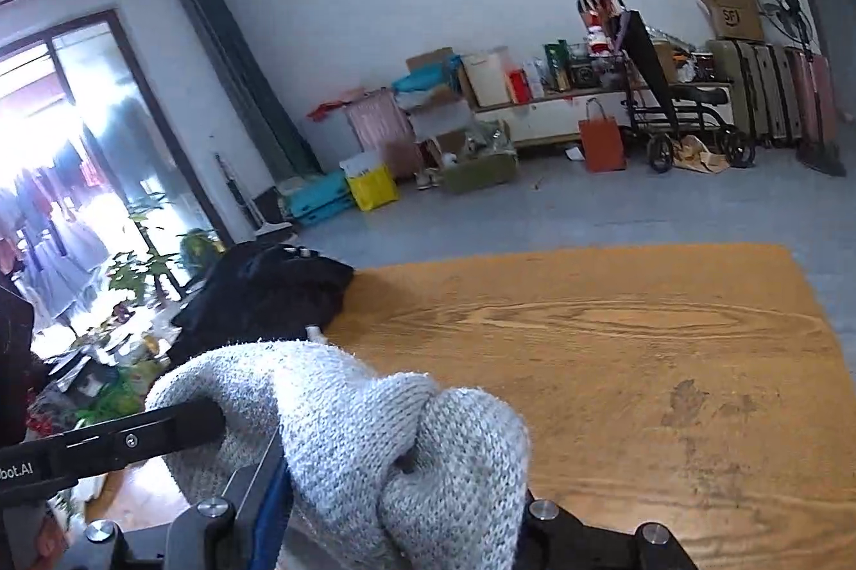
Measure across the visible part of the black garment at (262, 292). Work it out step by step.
Actual span ≈ 31.7 cm
Edge pixels: (181, 309), (353, 274)
Span in the image = √((353 - 181)² + (309 - 274)²) = 176 px
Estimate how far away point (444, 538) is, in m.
0.077
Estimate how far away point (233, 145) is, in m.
2.672
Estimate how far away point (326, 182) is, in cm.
265.5
